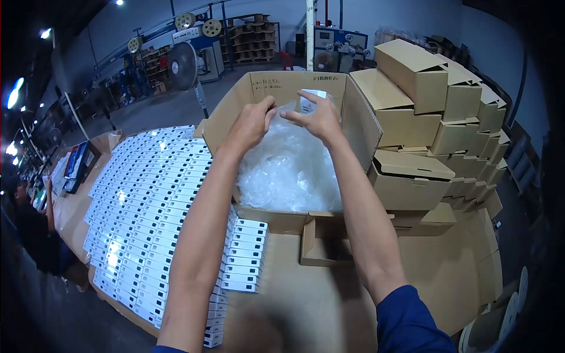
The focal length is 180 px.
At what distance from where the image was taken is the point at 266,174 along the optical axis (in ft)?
1.489

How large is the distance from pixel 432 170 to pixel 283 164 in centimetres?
36.8

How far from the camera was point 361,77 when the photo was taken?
1.224 feet

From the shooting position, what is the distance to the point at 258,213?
499 millimetres

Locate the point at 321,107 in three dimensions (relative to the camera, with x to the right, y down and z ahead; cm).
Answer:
(8.3, -13.5, 32.8)

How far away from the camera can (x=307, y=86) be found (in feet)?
1.541

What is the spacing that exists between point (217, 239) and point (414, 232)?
22.29 inches

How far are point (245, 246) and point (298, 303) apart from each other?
8.67 inches

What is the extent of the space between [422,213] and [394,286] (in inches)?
12.77

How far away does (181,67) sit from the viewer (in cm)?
109.9

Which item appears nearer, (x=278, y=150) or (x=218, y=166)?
(x=218, y=166)

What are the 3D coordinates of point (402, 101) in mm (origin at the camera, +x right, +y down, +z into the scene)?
(242, -146, 269)

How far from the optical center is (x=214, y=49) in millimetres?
3265

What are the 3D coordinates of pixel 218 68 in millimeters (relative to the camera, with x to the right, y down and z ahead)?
(-1501, -2723, 3779)

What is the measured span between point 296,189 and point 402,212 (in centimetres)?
31.1

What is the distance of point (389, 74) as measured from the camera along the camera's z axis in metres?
0.322

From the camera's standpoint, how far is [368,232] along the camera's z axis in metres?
0.249

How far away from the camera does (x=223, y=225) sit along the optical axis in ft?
0.931

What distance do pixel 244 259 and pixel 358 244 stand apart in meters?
0.281
